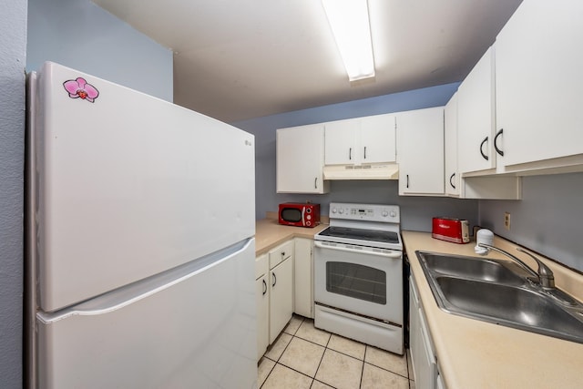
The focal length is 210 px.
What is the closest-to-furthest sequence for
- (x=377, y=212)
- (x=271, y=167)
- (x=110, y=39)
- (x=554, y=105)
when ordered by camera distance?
(x=554, y=105) → (x=110, y=39) → (x=377, y=212) → (x=271, y=167)

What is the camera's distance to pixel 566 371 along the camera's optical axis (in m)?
0.57

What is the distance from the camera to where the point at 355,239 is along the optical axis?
181 centimetres

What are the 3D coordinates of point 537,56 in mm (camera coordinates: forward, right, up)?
(704, 833, 468)

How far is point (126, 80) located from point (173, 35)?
1.37ft

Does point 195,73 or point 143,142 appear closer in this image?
point 143,142

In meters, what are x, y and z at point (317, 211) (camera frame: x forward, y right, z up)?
(2.47, 0.31, -0.21)

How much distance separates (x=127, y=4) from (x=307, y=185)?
1800 millimetres

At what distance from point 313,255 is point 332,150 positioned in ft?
3.49

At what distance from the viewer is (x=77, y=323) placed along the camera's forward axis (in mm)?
517

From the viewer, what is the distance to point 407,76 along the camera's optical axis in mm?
1823

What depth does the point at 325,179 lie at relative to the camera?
2242 millimetres

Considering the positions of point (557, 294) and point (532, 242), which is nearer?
point (557, 294)

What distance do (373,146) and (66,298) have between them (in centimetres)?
211

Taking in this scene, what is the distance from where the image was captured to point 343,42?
128cm

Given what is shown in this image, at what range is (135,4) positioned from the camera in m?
1.08

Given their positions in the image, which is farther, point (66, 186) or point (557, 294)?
point (557, 294)

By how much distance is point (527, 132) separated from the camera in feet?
2.44

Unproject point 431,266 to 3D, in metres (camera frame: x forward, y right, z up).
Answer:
(1.41, 0.94, -0.49)

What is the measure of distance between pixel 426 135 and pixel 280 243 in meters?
1.58

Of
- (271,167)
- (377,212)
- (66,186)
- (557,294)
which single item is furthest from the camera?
(271,167)

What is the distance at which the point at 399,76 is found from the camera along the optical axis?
1806mm

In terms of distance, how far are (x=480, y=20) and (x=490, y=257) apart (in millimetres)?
1444
